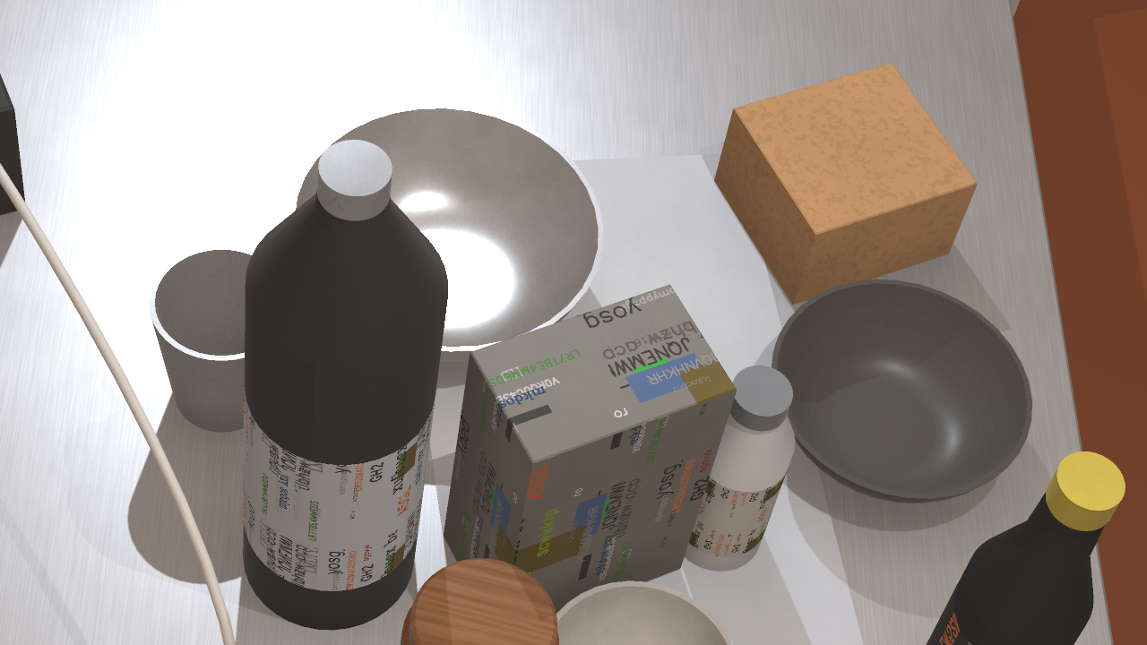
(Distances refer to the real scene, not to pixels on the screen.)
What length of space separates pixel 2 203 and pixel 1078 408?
1.231 metres

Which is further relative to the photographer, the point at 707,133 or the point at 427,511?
the point at 707,133

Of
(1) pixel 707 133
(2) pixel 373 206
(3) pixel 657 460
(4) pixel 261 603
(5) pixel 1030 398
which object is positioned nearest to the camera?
(2) pixel 373 206

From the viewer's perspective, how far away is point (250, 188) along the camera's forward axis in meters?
1.309

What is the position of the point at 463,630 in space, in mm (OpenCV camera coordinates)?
(-49, 138, 1017)

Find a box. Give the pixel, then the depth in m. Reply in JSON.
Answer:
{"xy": [589, 446], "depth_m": 1.034}

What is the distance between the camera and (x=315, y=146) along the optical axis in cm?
133.3

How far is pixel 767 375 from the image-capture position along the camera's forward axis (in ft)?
3.637

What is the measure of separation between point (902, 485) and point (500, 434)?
0.284 meters

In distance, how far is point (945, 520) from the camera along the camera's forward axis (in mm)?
1232

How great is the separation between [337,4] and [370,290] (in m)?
0.493

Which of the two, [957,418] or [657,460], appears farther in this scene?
[957,418]

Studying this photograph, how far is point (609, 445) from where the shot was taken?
41.07 inches

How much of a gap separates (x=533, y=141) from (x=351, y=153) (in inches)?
14.52

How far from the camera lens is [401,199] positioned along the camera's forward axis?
51.29 inches

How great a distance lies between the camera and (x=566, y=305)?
1.236 m

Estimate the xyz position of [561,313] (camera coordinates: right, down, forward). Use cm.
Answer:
(-0.6, -0.5, 121.6)

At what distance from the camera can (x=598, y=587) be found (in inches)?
44.75
